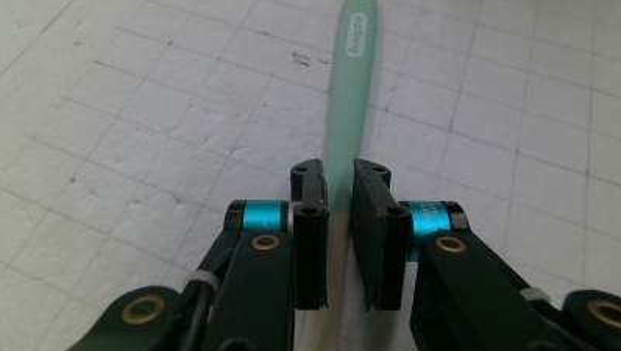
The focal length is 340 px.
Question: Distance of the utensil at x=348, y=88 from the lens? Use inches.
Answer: 5.0 in, roughly.

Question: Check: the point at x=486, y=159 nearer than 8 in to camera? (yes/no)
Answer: Yes.

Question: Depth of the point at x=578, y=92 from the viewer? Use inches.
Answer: The camera is 5.2 in from the point at x=578, y=92.

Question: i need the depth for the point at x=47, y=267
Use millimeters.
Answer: Approximately 103 mm.

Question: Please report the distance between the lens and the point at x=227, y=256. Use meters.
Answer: It's about 0.071 m away.

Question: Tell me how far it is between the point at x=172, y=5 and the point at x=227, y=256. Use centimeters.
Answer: Just about 13.1 cm.

